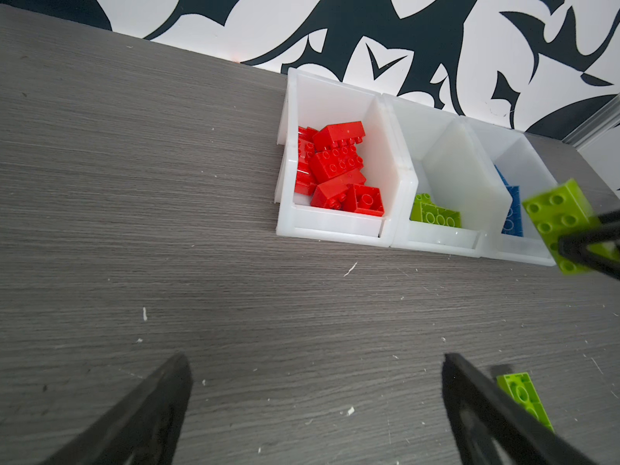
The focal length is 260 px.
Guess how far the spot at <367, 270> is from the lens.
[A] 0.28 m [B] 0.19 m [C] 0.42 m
[A]
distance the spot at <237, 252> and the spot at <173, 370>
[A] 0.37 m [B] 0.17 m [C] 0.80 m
[B]
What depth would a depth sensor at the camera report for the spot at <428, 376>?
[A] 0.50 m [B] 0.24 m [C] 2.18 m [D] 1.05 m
[B]
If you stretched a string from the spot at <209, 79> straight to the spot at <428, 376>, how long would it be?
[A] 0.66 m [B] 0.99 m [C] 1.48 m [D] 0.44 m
[D]
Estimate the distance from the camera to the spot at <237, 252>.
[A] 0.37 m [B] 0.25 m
[B]
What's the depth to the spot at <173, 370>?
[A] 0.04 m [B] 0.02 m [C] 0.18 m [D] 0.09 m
[D]
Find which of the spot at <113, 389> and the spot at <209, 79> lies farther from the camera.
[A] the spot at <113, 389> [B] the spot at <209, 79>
[B]
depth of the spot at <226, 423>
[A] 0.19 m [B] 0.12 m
[A]
